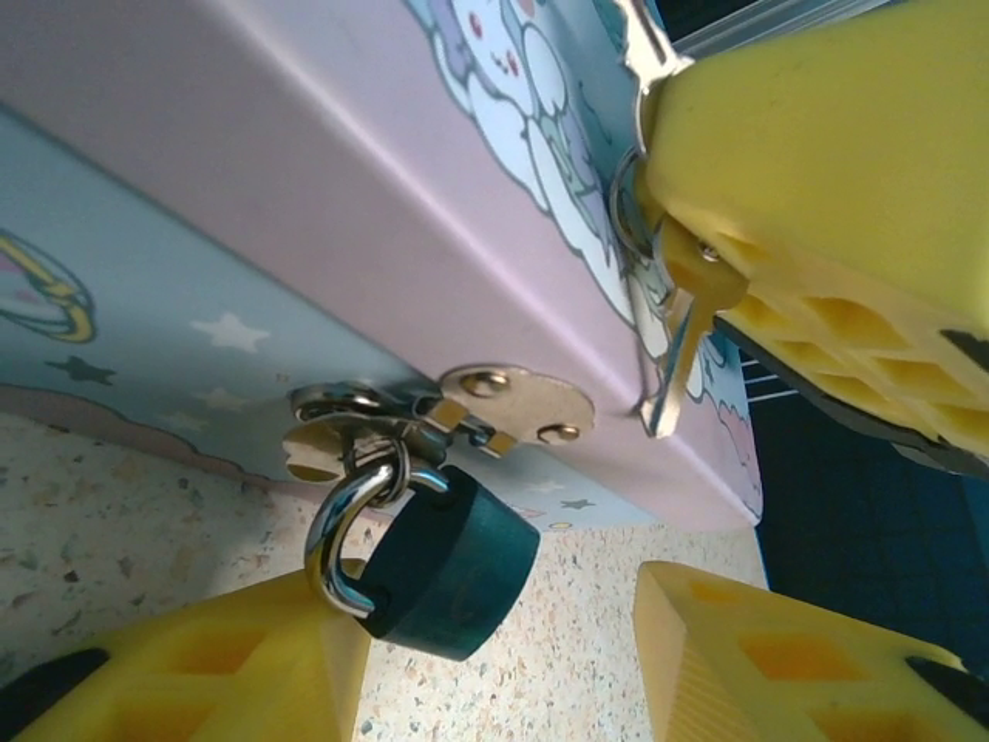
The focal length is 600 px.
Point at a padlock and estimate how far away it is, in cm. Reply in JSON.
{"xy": [444, 575], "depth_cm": 7.0}
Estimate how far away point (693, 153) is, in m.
0.06
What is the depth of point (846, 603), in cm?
55.7
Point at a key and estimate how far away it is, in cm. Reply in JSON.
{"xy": [716, 286], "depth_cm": 7.0}
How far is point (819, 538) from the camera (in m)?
0.57
